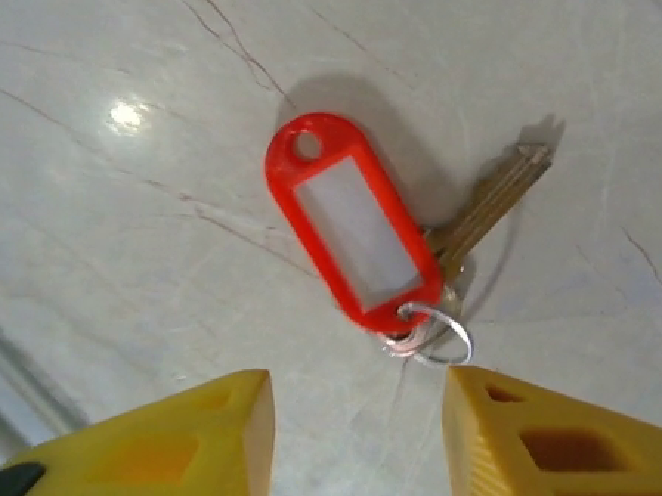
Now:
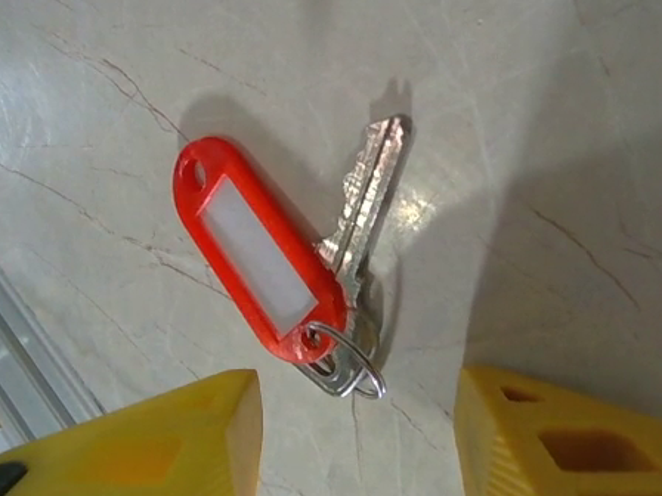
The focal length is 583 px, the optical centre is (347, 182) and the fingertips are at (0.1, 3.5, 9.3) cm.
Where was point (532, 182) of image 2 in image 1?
[633, 216]
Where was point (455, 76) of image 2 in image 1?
[606, 128]
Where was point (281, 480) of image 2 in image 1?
[294, 426]
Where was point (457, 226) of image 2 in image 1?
[562, 236]
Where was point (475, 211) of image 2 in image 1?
[580, 228]
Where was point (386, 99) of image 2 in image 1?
[539, 128]
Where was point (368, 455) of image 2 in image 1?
[406, 401]
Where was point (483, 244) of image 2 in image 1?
[579, 252]
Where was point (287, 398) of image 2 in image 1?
[329, 355]
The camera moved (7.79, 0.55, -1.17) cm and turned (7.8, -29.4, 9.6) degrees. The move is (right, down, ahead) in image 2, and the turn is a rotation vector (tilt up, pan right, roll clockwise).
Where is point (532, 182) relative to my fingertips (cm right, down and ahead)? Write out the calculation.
Same point in image 1: (633, 216)
Lens distortion: small
With the camera's turn undone = (633, 216) rotated by (-7.8, 29.4, -9.6) degrees = (1219, 229)
Disparity in x = 1219 - 532 = 687 px
Pixels from centre = 1219 - 347 = 872 px
Depth = (focal length · move right - pixels from centre · move ahead) / disparity = (583 · 7.79 - 872 · (-1.17)) / 687 = (4541.57 - (-1020.24)) / 687 = 5561.81 / 687 = 8.1 cm
Right of the camera = (x - centre x) · depth / focal length = (532 - 347) · 8.1 / 583 = 2.6 cm
Down from the camera = (y - centre y) · depth / focal length = (182 - 182) · 8.1 / 583 = 0.0 cm
Offset = (right, down, depth) - fingertips = (2.6, 0.0, 8.1) - (0.1, 3.5, 9.3) = (2.5, -3.5, -1.2) cm
Between the fingers? no
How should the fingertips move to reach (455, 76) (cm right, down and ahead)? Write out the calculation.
Same point in image 1: (606, 128)
Lens distortion: small
With the camera's turn undone = (606, 128) rotated by (-7.8, 29.4, -9.6) degrees = (1105, 104)
Disparity in x = 1105 - 455 = 650 px
Pixels from centre = 1105 - 347 = 758 px
Depth = (focal length · move right - pixels from centre · move ahead) / disparity = (583 · 7.79 - 758 · (-1.17)) / 650 = (4541.57 - (-886.86)) / 650 = 5428.43 / 650 = 8.4 cm
Right of the camera = (x - centre x) · depth / focal length = (455 - 347) · 8.4 / 583 = 1.6 cm
Down from the camera = (y - centre y) · depth / focal length = (76 - 182) · 8.4 / 583 = -1.5 cm
Offset = (right, down, depth) - fingertips = (1.6, -1.5, 8.4) - (0.1, 3.5, 9.3) = (1.5, -5.0, -0.9) cm
Between the fingers? no
